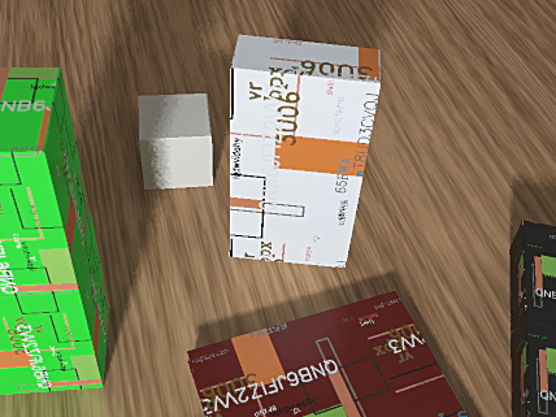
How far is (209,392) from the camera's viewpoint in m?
0.45

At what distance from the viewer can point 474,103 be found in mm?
696

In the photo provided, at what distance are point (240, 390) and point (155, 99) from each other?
0.835ft

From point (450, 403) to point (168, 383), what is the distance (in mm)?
185

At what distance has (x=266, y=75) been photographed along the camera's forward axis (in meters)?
0.42

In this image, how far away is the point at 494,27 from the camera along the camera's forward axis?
79.5 centimetres

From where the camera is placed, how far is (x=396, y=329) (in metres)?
0.49

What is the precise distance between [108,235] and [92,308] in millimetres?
127

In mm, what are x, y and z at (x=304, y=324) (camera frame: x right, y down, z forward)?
(19, 80, 492)

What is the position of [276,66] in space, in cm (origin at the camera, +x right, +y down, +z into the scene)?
(-0.1, -8.5, 42.1)

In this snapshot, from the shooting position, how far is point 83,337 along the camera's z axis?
42.3cm

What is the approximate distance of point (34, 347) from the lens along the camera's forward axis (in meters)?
0.43

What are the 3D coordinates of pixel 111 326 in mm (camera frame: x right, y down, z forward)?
(-116, 82, 500)

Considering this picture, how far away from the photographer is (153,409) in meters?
0.46

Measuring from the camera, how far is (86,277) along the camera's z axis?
1.364ft
